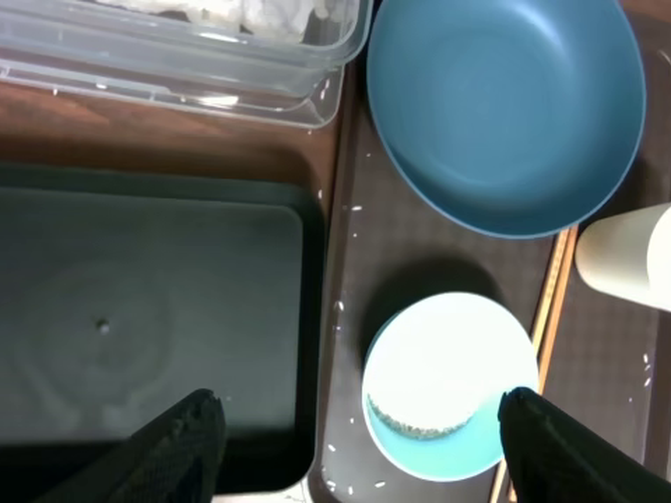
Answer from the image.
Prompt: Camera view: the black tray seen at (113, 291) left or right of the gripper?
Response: left

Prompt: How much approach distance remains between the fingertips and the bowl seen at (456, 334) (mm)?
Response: 195 millimeters

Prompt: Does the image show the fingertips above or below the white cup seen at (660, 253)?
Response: below

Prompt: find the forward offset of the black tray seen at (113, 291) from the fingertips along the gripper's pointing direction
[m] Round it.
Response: 0.17 meters

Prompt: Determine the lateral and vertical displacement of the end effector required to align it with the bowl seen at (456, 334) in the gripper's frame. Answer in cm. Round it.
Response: right by 7 centimeters, down by 12 centimeters

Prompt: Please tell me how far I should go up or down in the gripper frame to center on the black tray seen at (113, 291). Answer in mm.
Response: down by 75 millimeters

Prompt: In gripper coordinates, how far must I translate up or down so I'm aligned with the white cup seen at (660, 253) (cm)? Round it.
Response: down by 5 centimeters

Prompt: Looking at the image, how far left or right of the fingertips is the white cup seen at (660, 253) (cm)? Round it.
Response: right by 18 centimeters

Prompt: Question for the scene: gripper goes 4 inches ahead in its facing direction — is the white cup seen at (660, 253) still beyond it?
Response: yep

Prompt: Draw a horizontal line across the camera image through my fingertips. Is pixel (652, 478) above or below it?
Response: below

